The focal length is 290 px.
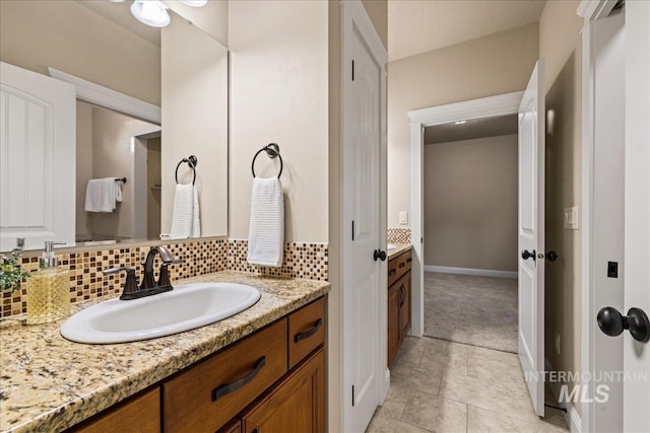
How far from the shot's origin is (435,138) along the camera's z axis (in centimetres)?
541

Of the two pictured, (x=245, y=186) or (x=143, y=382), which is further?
(x=245, y=186)

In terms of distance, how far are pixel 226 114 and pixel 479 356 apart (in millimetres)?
2538

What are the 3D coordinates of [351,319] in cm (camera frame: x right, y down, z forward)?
(13, 49, 137)

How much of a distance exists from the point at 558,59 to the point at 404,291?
6.41ft

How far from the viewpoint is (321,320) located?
3.70ft

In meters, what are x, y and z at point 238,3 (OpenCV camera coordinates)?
(-0.43, -1.05, 1.43)

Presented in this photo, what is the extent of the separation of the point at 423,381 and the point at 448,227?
4.33 meters

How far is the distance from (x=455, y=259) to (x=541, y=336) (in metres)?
4.31

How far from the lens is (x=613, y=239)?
123 cm

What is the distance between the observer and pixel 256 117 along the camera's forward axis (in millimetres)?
1357

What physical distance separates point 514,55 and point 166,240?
3170mm

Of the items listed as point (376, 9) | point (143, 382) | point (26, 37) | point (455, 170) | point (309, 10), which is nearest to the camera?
point (143, 382)

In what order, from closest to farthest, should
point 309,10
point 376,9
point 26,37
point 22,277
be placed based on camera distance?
1. point 22,277
2. point 26,37
3. point 309,10
4. point 376,9

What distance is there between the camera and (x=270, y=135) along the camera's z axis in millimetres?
1314

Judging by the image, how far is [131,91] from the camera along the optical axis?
1.11 meters

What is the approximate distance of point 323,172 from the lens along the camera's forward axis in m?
1.19

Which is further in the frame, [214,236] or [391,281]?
[391,281]

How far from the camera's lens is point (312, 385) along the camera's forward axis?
1.06 meters

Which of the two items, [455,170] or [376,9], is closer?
[376,9]

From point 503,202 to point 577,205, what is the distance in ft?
14.0

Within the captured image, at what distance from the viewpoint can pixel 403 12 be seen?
98.6 inches

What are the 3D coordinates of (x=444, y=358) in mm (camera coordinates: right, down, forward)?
(949, 1130, 2318)
